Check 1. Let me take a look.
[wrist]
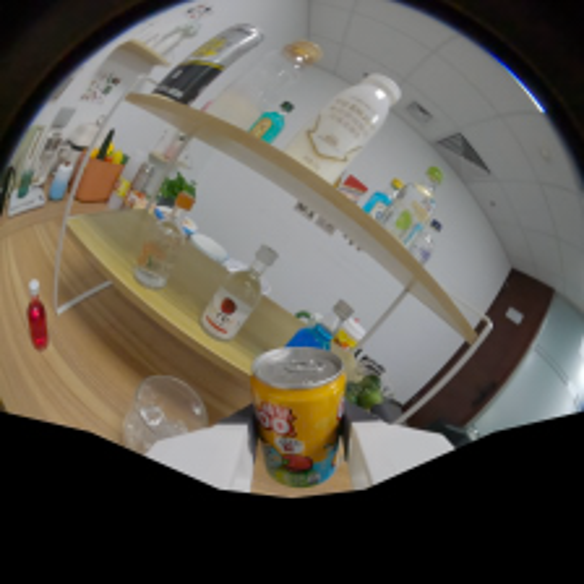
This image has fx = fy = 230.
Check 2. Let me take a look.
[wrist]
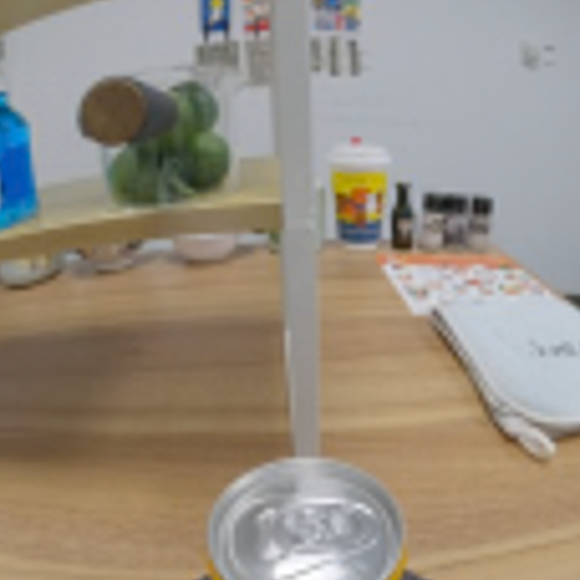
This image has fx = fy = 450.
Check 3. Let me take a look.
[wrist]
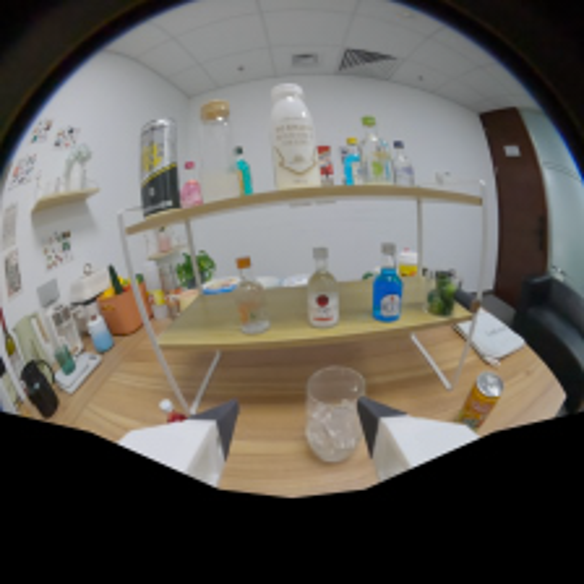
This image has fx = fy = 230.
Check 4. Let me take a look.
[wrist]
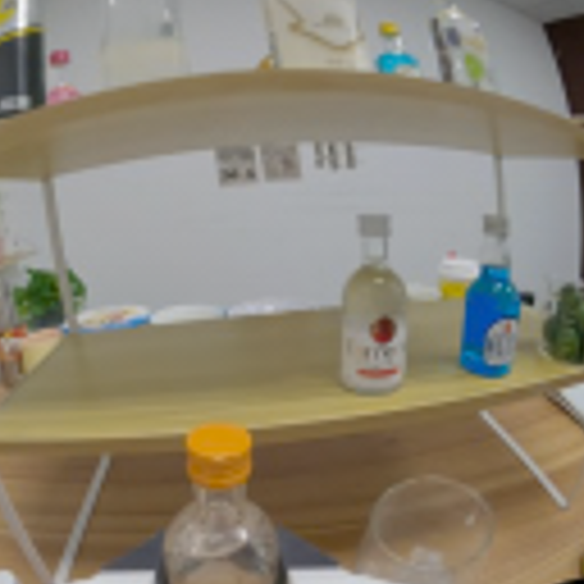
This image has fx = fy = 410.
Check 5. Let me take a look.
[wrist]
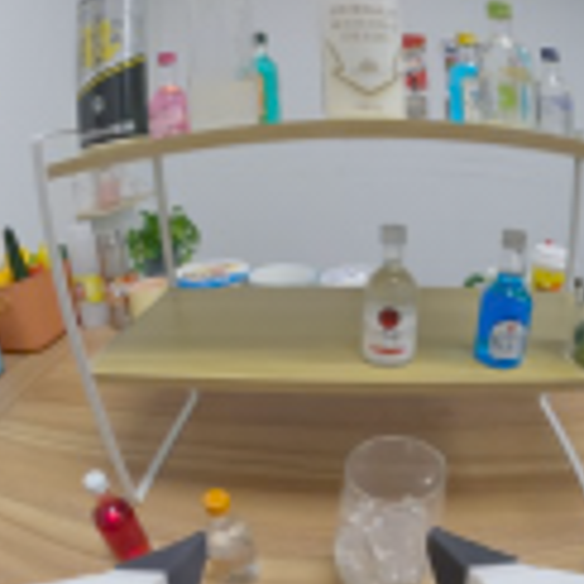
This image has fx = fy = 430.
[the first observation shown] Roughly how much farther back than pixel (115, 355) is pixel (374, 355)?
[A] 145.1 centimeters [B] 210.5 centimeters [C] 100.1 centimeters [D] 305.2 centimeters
[B]
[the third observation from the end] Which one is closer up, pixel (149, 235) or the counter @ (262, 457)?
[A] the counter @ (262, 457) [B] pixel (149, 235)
[A]
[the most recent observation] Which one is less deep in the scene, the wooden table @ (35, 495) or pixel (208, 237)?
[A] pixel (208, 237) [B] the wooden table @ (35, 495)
[B]
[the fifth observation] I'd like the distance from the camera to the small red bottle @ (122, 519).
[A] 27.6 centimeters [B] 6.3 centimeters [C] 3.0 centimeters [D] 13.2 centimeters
[A]
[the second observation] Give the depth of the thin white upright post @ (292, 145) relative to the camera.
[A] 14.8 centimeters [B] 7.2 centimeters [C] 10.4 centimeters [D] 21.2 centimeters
[A]
